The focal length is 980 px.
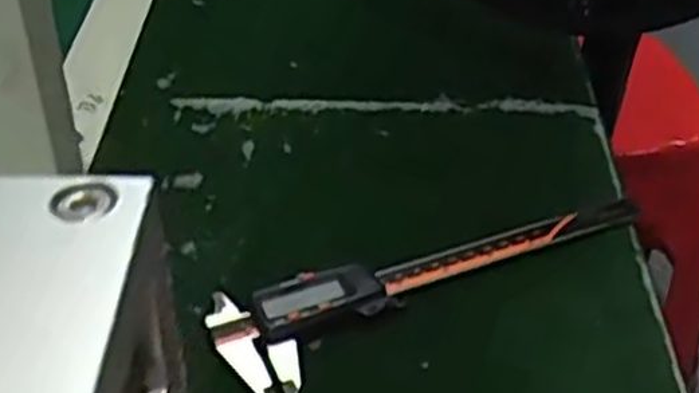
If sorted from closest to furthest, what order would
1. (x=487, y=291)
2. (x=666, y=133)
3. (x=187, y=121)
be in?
(x=487, y=291)
(x=187, y=121)
(x=666, y=133)

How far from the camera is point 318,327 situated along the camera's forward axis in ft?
1.487

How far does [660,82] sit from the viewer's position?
1064 mm

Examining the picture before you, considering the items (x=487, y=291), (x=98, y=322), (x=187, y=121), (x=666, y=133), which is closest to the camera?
(x=98, y=322)

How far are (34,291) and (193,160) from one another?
1.367ft

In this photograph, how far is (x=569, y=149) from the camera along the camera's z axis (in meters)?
0.595

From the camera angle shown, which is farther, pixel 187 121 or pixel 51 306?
pixel 187 121

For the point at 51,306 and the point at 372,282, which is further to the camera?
the point at 372,282

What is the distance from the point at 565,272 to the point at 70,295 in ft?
1.235

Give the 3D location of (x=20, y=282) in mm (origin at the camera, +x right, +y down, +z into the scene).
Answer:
(-48, 12, 152)

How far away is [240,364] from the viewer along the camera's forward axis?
443 mm

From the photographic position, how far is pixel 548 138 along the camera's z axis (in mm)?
597

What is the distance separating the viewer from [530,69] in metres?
0.627

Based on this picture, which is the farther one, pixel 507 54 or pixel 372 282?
pixel 507 54

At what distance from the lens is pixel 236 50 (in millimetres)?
641

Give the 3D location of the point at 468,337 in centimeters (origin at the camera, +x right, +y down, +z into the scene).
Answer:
(5.6, 6.6, 45.8)

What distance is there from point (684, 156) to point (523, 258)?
681 millimetres

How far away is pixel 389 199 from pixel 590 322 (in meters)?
0.172

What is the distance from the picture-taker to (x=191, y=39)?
651mm

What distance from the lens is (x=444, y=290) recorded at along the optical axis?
47.6cm

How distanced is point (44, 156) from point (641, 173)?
79.7 cm

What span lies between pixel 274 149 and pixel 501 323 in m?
0.173

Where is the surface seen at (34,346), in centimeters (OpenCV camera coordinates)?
(-4.3, 2.0, 14.1)
